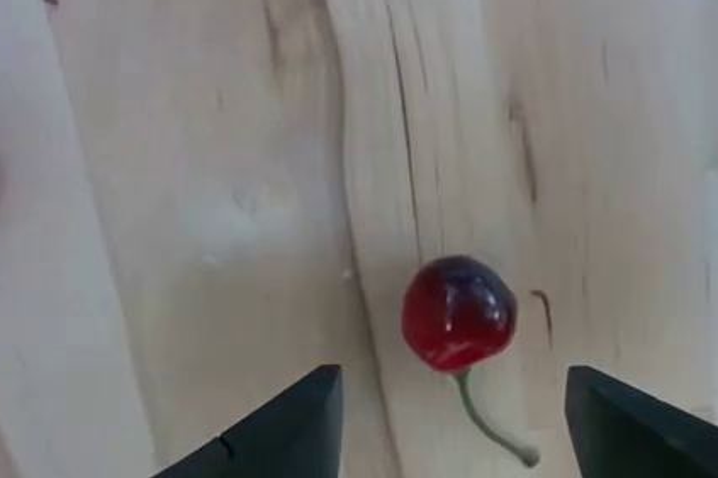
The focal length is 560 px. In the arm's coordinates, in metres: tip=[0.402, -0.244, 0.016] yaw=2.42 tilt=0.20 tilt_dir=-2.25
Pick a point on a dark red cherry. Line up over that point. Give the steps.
Dark red cherry: pixel (457, 314)
Spot straight below the gripper: (463, 366)
Error right in the image: about -0.003 m
Error up in the image: about 0.015 m
Image right, in the arm's axes = (cos(yaw), sin(yaw)) = (cos(2.42), sin(2.42)) = (-0.751, 0.661)
Image up, in the arm's axes = (-sin(yaw), cos(yaw)) = (-0.661, -0.751)
Move = error right * image right + error up * image up = -0.003 * (-0.751, 0.661) + 0.015 * (-0.661, -0.751) = (-0.008, -0.013) m
Goal = tip + move = (0.402, -0.244) + (-0.008, -0.013) = (0.394, -0.257) m
Distance to move = sqrt((-0.008)^2 + (-0.013)^2) = 0.015 m
Lined up before moving (within 0.02 m)? 0.015 < 0.02, so yes
